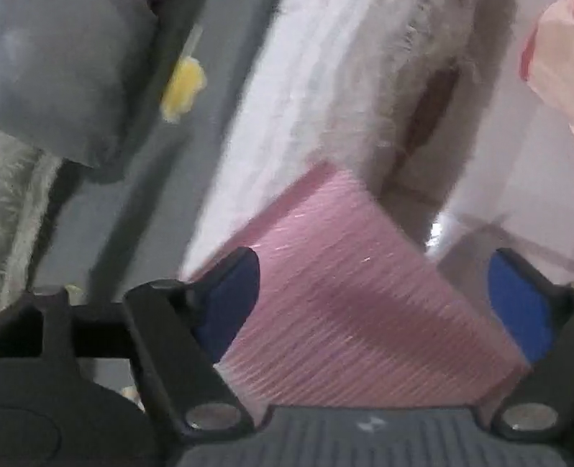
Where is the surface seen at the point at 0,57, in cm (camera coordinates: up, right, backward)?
(13.5, -25.2, -39.5)

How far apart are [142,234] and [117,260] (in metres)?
0.03

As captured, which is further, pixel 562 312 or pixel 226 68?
pixel 226 68

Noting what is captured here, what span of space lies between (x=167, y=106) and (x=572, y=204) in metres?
0.30

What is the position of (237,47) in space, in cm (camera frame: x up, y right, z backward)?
(12.0, -3.5, -33.4)

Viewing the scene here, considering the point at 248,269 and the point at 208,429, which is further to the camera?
the point at 248,269

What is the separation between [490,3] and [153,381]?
9.12 inches

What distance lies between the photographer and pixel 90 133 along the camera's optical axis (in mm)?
445

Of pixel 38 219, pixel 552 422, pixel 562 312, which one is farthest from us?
pixel 38 219

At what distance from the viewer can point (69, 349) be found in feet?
0.25

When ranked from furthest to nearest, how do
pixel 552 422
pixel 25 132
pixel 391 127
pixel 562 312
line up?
pixel 25 132
pixel 391 127
pixel 562 312
pixel 552 422

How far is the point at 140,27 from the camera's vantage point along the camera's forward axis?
450mm

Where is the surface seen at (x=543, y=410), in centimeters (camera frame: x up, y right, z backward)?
(-2.3, 3.0, -5.8)

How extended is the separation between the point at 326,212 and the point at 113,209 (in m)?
0.32

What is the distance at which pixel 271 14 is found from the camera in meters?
0.32

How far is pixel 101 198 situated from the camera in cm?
45.5

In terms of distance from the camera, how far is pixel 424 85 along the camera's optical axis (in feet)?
0.71

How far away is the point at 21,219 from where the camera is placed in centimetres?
54.5

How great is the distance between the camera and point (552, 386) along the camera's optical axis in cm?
6.2

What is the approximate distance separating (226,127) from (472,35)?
0.497ft

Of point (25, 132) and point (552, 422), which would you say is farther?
point (25, 132)

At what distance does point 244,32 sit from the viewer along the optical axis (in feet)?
1.08

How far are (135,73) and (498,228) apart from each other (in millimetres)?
363
